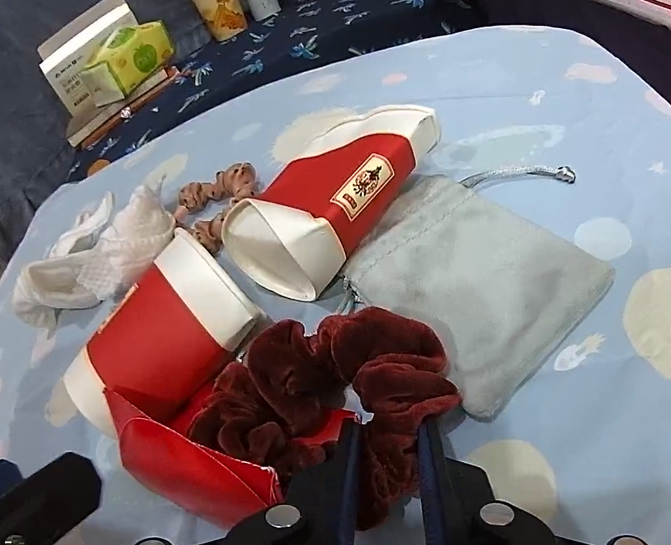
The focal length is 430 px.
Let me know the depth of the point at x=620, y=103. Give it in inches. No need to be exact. About 8 inches
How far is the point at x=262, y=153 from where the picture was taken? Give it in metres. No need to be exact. About 0.29 metres
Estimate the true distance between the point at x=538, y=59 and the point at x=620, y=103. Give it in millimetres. About 85 millimetres
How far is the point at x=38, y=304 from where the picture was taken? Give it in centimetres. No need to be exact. About 24 centimetres
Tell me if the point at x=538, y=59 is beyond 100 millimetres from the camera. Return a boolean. True
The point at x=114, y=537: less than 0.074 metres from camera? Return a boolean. False
